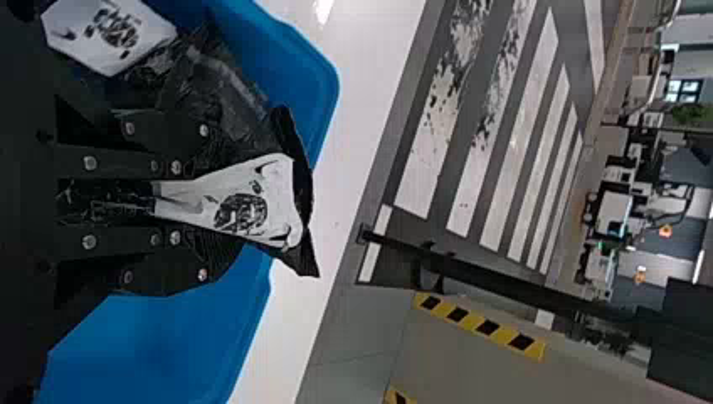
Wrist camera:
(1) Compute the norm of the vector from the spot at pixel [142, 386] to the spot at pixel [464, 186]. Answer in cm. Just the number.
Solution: 255.3
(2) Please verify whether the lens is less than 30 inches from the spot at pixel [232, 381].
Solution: yes
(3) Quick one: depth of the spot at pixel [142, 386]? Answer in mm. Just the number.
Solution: 303
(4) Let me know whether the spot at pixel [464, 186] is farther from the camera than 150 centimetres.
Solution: yes
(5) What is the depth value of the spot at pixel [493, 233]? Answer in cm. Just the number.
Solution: 337.7
